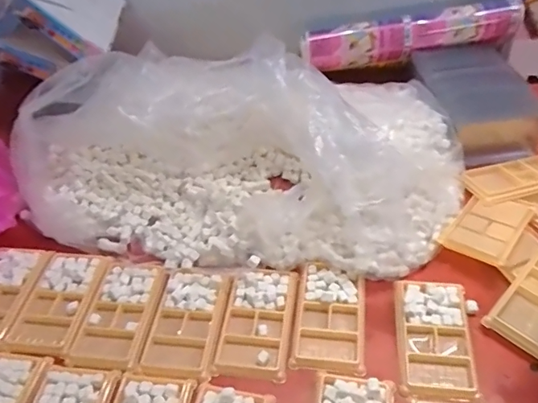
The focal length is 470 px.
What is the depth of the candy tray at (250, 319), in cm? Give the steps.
Edges: (262, 269), (248, 378)
Actual size ~ 12.7 cm
Apparent size = sqrt((262 - 248)**2 + (378 - 269)**2) = 110 px
Depth = focal length * actual size / apparent size = 470 * 12.7 / 110 = 54.3 cm
